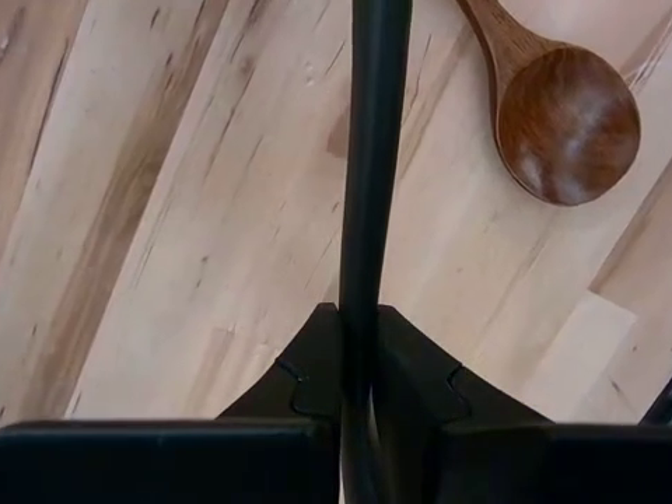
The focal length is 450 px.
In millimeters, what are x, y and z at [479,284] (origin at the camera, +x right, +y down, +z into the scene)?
(72, 17, 233)

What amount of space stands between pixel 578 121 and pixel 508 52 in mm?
41

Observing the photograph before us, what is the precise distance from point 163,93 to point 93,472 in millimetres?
165

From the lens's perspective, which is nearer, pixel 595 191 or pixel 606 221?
pixel 595 191

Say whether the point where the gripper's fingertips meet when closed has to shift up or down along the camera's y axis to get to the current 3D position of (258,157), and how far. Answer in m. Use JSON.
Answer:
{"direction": "up", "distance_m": 0.059}

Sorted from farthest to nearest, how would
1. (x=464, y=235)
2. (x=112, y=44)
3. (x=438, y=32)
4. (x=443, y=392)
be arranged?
(x=464, y=235) → (x=438, y=32) → (x=112, y=44) → (x=443, y=392)

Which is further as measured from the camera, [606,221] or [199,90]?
[606,221]

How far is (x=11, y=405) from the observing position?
0.193m

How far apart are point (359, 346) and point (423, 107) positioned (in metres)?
0.137

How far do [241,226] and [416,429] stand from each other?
0.144 m

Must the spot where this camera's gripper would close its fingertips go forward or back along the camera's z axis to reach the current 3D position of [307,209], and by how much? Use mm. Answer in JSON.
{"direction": "forward", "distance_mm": 89}

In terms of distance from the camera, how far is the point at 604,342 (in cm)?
26.3

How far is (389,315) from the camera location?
10.1 cm

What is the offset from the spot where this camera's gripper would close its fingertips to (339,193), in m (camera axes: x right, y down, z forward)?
(-0.003, -0.045, 0.091)

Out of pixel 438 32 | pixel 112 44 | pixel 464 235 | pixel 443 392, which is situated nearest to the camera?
pixel 443 392

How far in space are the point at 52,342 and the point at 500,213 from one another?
0.213m

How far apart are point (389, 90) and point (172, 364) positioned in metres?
0.172

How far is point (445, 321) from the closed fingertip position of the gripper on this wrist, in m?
0.136

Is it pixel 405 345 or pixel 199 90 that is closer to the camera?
pixel 405 345

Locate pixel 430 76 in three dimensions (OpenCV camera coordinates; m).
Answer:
(0.040, -0.074, 0.194)

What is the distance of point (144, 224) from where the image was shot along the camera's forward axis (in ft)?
0.605

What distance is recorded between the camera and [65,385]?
0.645ft

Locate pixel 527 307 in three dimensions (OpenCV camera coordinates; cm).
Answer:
(10.0, 2.9, 24.3)

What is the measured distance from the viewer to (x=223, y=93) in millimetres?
176

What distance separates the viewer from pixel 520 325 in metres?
0.246

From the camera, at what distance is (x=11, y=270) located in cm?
17.7

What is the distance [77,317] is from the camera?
0.620 ft
